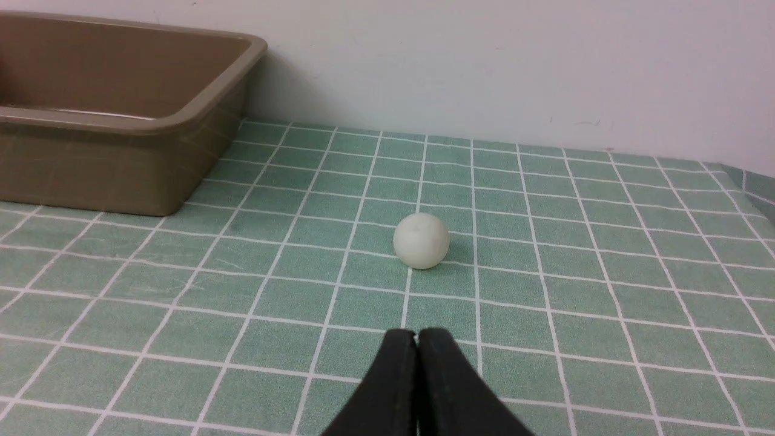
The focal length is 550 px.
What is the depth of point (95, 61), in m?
0.547
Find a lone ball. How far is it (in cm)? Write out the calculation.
Location: (422, 241)
Edge pixels: (401, 220), (441, 260)
Apparent size = sqrt((441 - 401)^2 + (260 - 220)^2) = 57 px
Physical size ≈ 4.1 cm
Distance = focal length * physical size / apparent size = 550 * 4.1 / 57 = 39.6 cm
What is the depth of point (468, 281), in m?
0.394
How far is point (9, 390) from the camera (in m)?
0.288
